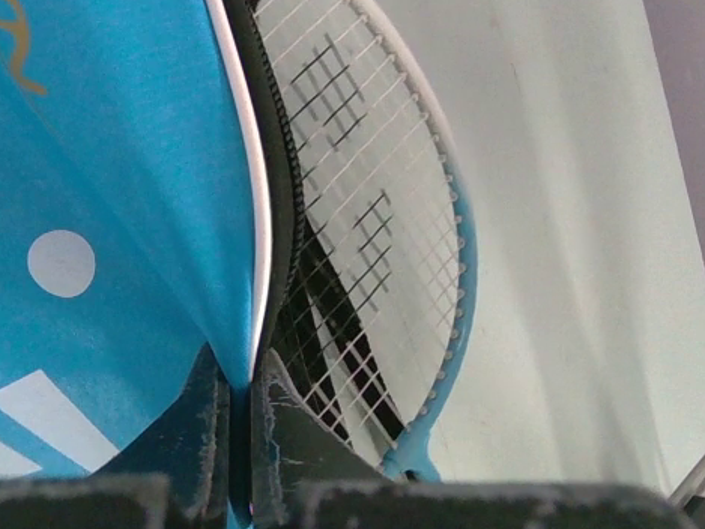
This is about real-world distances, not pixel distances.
### Can you measure pixel <629, 8> to pixel <2, 208>?
From pixel <629, 8> to pixel <2, 208> it is 24.1 inches.

### depth check: pixel <629, 8> vs pixel <418, 402>, which is farther
In terms of distance to the camera, between pixel <629, 8> and pixel <418, 402> the larger belongs to pixel <629, 8>.

### Which is nearest the camera out of pixel <235, 391> and pixel <511, 517>?
From the camera's viewpoint, the closer of pixel <235, 391> and pixel <511, 517> is pixel <511, 517>.

### What distance is pixel <328, 202> from the camera at?
The camera sees pixel <328, 202> at a depth of 14.6 inches.

### Depth to pixel <2, 208>, please.
In this image, the depth of pixel <2, 208> is roughly 9.3 inches.

### need distance pixel <328, 202> to pixel <209, 99>
Measured in 3D, the distance from pixel <328, 202> to pixel <209, 99> is 10.0 inches.

